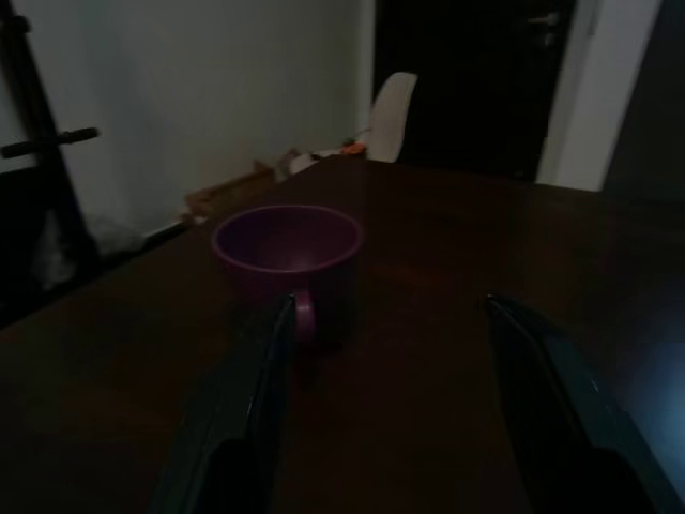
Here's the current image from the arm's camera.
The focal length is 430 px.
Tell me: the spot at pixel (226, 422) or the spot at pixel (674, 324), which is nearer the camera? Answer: The spot at pixel (226, 422).
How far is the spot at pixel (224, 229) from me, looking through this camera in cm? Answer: About 26.9 centimeters.
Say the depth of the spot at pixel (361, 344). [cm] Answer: About 27.2 centimeters.
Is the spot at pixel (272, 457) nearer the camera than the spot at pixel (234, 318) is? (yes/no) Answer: Yes.
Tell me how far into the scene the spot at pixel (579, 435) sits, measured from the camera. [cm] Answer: About 6.5 centimeters.
